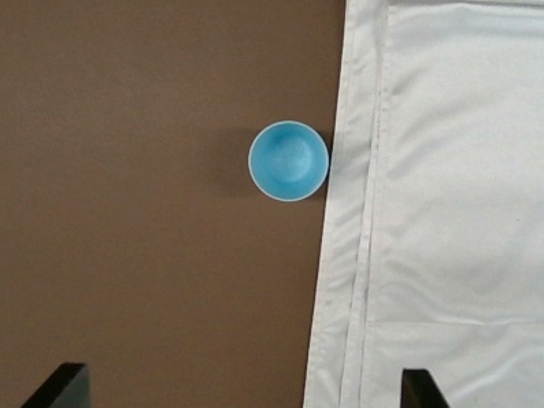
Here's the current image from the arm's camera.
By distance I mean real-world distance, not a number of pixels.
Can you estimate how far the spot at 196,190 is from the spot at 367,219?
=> approximately 194 mm
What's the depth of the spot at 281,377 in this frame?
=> approximately 618 mm
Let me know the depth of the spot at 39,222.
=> approximately 607 mm
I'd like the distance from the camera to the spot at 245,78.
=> approximately 582 mm
